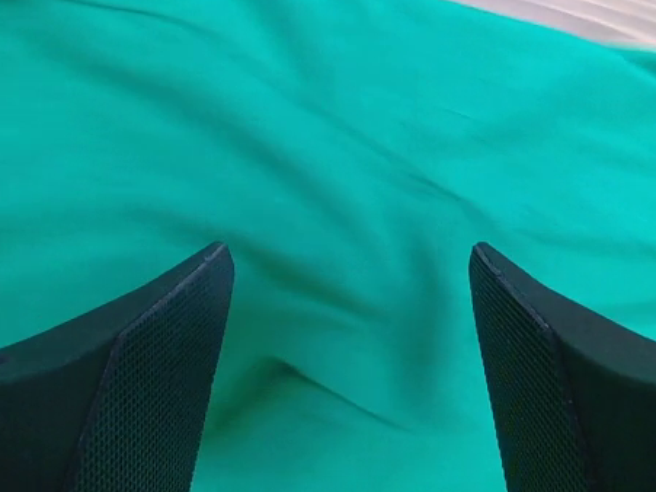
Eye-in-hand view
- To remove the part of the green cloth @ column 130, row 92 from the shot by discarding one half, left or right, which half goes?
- left
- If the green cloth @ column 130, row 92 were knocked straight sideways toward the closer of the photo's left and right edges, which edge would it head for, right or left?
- left
